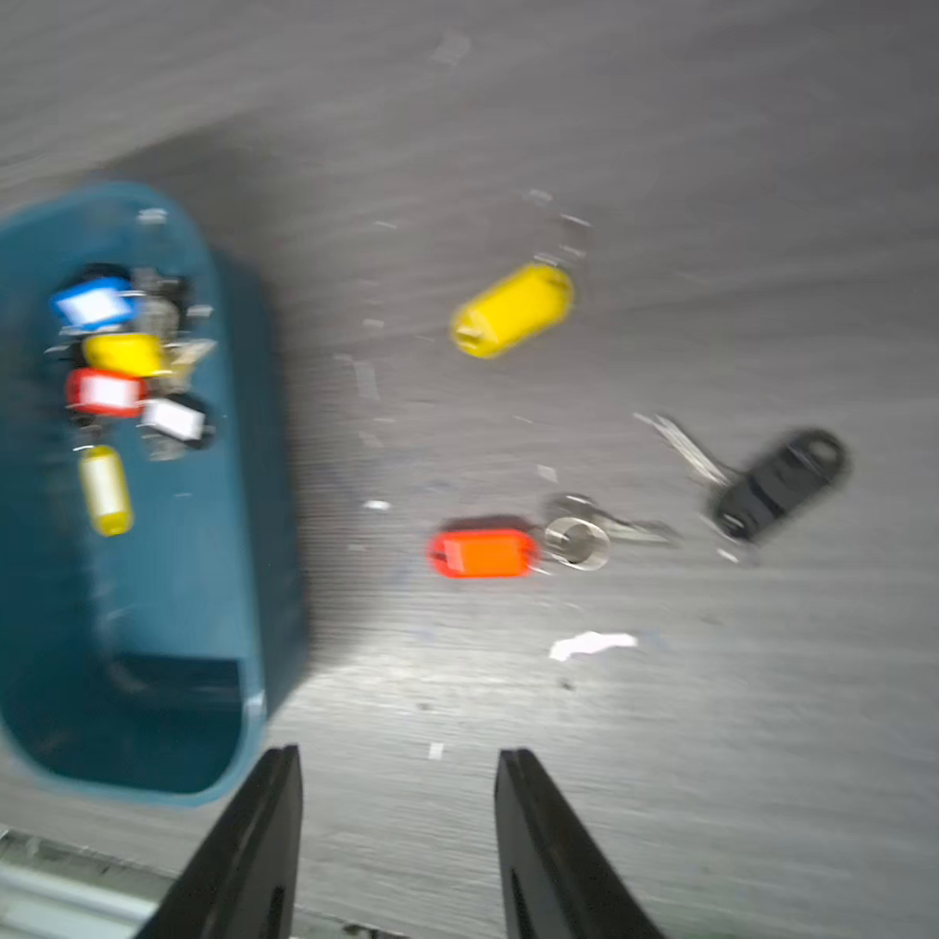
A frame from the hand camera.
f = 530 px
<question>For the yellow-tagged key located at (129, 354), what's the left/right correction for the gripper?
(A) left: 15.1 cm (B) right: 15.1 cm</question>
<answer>A</answer>
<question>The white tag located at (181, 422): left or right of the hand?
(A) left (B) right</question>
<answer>A</answer>
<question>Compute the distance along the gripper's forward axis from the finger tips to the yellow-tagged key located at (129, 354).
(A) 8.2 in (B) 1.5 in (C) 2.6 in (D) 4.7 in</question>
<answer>A</answer>
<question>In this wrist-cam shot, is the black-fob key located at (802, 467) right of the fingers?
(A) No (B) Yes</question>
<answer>B</answer>
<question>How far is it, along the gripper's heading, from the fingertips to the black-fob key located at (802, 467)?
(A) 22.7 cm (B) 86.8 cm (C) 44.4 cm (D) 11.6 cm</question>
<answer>D</answer>
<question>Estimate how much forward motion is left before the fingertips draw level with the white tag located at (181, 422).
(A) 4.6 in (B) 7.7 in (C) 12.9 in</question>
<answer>B</answer>
